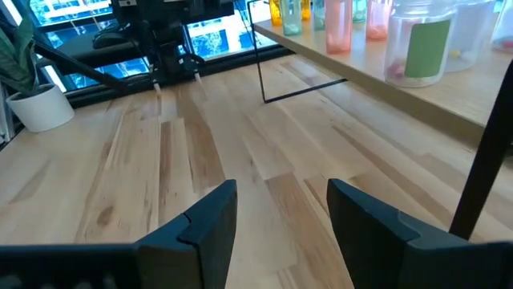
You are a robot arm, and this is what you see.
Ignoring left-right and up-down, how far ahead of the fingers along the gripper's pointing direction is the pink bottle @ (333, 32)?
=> 6.0 inches.
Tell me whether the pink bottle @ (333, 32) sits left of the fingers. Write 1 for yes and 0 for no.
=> 0
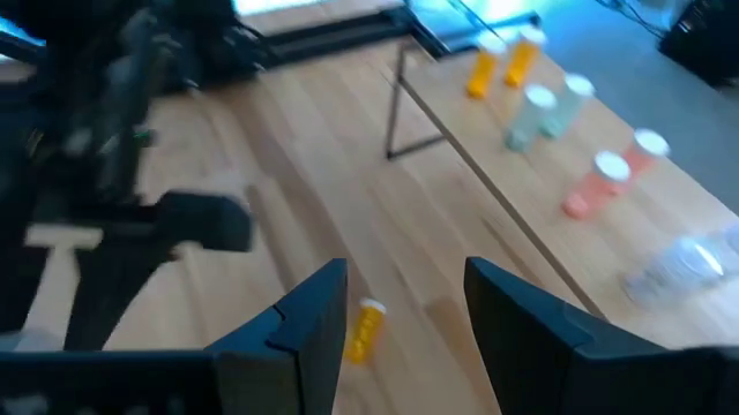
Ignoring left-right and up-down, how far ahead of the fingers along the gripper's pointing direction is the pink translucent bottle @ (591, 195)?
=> 8.0 inches.
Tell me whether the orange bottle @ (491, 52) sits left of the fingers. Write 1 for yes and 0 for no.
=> 0
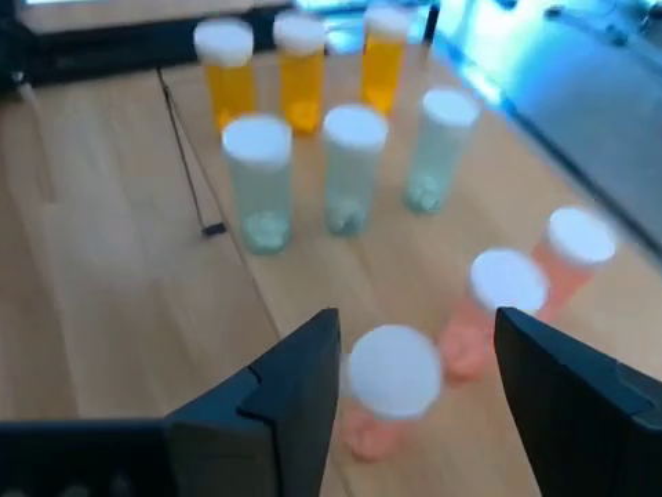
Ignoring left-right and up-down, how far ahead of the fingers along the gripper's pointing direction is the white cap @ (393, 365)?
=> 0.4 inches.
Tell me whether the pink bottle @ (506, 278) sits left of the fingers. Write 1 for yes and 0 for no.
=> 0
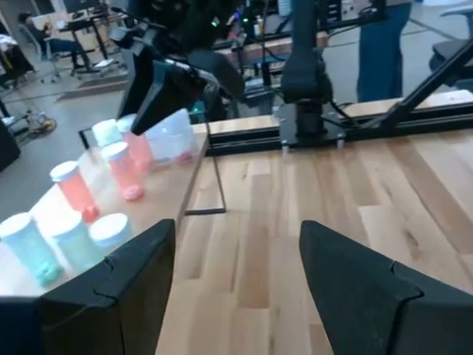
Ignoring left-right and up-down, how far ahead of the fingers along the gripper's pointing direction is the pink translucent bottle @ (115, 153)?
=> 8.7 inches.
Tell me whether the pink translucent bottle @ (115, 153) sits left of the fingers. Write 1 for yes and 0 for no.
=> 1
